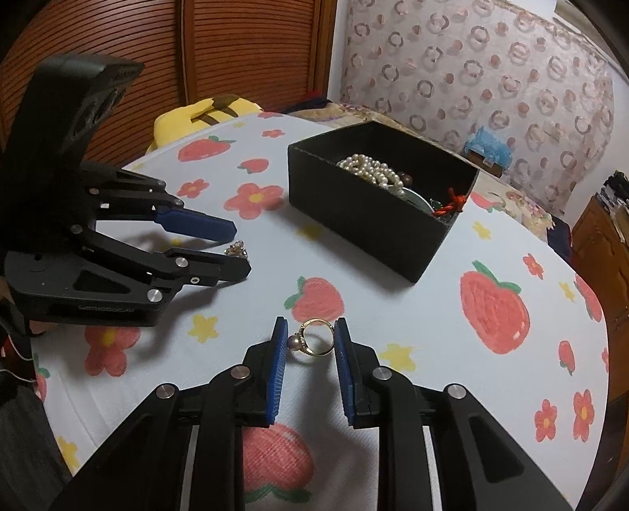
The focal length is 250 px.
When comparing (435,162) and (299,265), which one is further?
(435,162)

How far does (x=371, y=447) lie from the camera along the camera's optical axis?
9.5 cm

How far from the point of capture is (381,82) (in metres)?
1.673

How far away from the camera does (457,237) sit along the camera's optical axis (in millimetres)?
204

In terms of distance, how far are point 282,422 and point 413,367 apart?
80mm

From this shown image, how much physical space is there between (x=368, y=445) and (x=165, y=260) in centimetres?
13.8

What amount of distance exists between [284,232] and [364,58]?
2.233m

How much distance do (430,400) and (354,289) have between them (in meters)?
0.102

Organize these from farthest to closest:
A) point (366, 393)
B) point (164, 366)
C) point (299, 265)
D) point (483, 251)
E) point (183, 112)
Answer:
point (183, 112) → point (483, 251) → point (299, 265) → point (164, 366) → point (366, 393)

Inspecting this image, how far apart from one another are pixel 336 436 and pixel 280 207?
0.179m

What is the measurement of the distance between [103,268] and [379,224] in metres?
0.156

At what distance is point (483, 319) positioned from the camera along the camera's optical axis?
0.486 ft

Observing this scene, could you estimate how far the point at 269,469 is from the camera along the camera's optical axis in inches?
3.36

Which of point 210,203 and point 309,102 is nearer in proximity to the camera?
point 210,203

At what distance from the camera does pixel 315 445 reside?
96 mm

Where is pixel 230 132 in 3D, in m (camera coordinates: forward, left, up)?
(0.339, 0.131, 0.195)

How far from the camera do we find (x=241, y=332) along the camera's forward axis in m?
0.135

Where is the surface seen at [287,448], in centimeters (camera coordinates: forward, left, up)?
(9.4, 1.3, -9.5)

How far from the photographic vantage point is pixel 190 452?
0.081 meters

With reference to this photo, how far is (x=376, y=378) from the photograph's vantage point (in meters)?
0.067

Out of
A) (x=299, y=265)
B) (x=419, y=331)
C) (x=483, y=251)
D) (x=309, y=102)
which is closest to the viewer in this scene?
(x=419, y=331)

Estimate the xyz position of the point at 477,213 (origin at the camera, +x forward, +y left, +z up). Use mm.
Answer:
(237, -188, 49)

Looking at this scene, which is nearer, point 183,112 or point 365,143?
point 365,143
